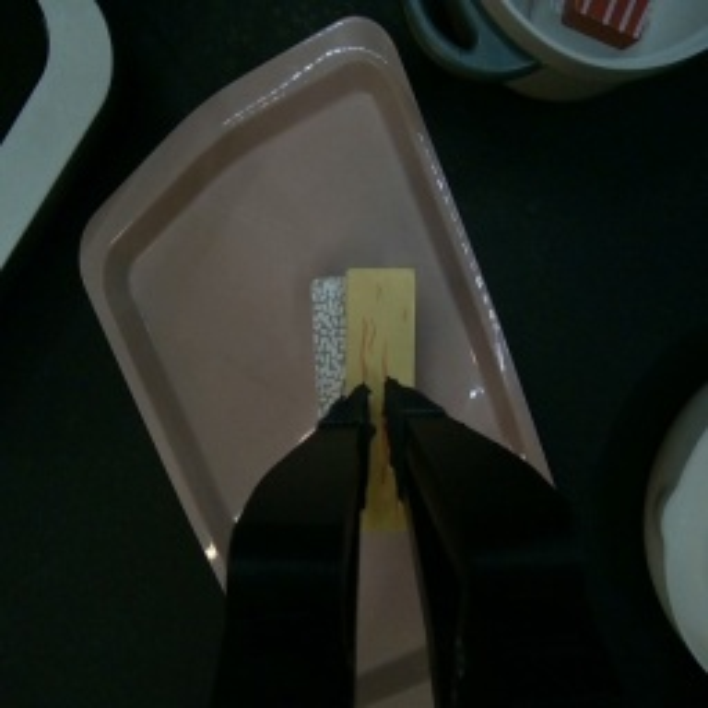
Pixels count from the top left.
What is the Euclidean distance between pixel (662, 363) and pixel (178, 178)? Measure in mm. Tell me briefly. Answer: Straight-line distance, pixel (662, 363) to pixel (178, 178): 210 millimetres.
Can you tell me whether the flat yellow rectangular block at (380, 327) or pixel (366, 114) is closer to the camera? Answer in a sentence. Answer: Comparing how far the flat yellow rectangular block at (380, 327) and pixel (366, 114) are from the camera, the nearer is the flat yellow rectangular block at (380, 327).
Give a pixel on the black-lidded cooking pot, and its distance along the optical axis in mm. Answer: I can't spot any black-lidded cooking pot.
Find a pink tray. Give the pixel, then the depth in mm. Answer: (222, 250), 184 millimetres
